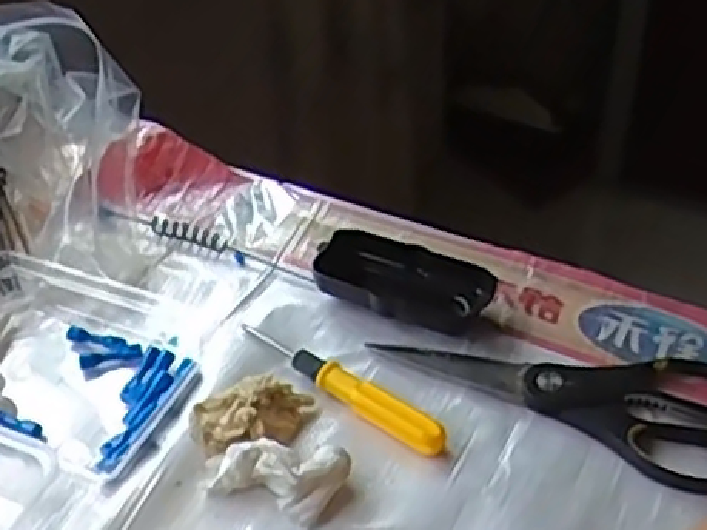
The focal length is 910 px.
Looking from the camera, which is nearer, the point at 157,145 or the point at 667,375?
the point at 667,375

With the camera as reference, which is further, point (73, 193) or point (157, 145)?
point (157, 145)

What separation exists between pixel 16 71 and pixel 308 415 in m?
0.327

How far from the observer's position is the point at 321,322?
0.563 metres

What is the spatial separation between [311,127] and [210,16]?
0.301 m

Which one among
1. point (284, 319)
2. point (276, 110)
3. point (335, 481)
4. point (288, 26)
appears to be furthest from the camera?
point (276, 110)

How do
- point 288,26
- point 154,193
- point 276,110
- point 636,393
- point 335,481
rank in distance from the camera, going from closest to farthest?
1. point 335,481
2. point 636,393
3. point 154,193
4. point 288,26
5. point 276,110

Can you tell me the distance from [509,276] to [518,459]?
0.147m

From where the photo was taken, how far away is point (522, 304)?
577mm

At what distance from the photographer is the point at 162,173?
2.233ft

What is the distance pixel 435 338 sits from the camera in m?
0.544

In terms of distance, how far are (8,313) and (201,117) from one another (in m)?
1.236

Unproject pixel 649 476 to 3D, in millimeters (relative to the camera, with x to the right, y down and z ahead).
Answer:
(151, 108, 471)

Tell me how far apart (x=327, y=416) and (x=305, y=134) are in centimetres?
132.1

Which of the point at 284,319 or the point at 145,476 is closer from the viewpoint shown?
the point at 145,476

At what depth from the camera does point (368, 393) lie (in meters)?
0.500

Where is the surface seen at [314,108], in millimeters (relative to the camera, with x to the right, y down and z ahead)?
(-73, -295, 1723)

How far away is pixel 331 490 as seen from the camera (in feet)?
1.505

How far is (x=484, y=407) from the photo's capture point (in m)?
0.508

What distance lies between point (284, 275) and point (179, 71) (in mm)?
1182

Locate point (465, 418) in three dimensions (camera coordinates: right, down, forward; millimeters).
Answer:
(62, 84, 504)

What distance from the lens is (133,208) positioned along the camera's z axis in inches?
25.36

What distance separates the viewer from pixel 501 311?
570 millimetres
